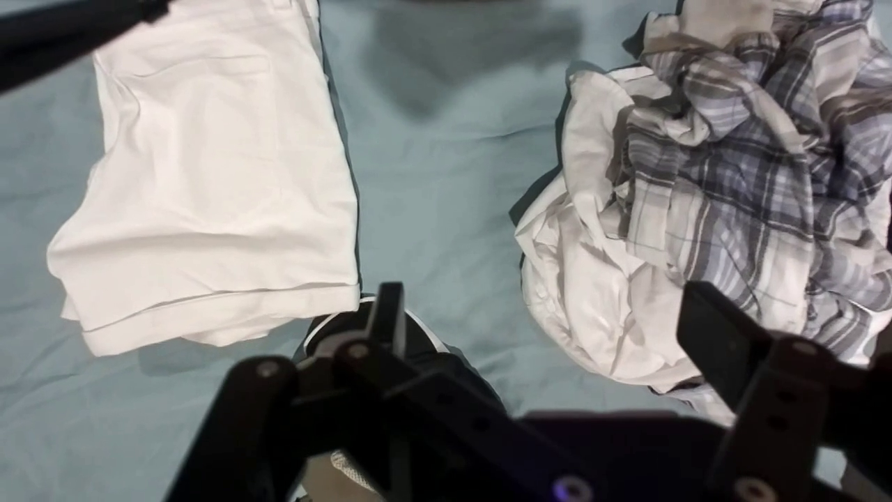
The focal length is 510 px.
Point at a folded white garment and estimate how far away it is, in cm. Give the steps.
Pixel: (223, 175)
Endpoints: (88, 182), (347, 161)
Apparent size = √((347 − 88)² + (182 − 161)²) = 260 px
Actual size ≈ 22.5 cm
Distance = focal length × actual size ÷ apparent size = 510 × 22.5 ÷ 260 = 44.1 cm
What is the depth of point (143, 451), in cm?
60.4
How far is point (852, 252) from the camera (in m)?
0.36
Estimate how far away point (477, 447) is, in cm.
8.0
